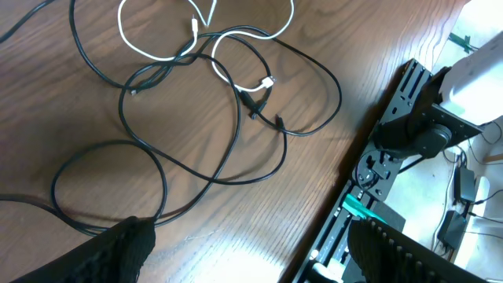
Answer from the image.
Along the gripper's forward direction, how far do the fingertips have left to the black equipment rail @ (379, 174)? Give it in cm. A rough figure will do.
Around 26 cm to go.
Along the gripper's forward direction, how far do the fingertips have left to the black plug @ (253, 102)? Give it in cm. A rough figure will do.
Around 31 cm to go.
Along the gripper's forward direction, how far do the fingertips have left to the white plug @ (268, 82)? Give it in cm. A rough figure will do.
Around 35 cm to go.
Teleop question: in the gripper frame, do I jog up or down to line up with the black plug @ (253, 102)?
To aim directly at the black plug @ (253, 102), the end effector must shift, in its own frame, down.
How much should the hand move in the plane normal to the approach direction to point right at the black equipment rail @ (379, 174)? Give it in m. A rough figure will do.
Move 0.19 m to the right and 0.15 m down.
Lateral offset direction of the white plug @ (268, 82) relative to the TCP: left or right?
For the white plug @ (268, 82), it's right.
